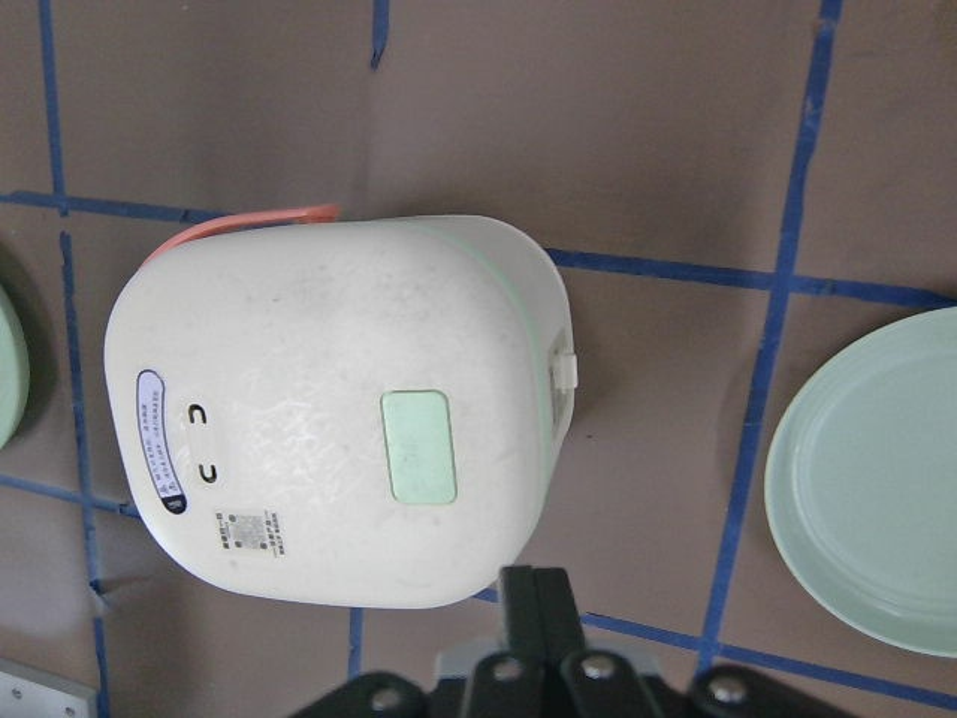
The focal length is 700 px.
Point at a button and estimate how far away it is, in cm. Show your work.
Position in the image: (419, 446)
Opposite edges: (413, 390), (425, 505)
Apparent size = sqrt((425 - 413)^2 + (505 - 390)^2) = 116 px
Real size ≈ 4.5 cm
Depth = focal length * real size / apparent size = 700 * 4.5 / 116 = 27.2 cm
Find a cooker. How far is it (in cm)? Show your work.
Position in the image: (298, 373)
Opposite edges: (331, 224), (355, 606)
Apparent size = sqrt((355 - 331)^2 + (606 - 224)^2) = 383 px
Real size ≈ 15.8 cm
Depth = focal length * real size / apparent size = 700 * 15.8 / 383 = 28.9 cm
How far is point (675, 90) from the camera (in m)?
0.379
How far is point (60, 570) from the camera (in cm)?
58.8
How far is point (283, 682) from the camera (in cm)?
54.9
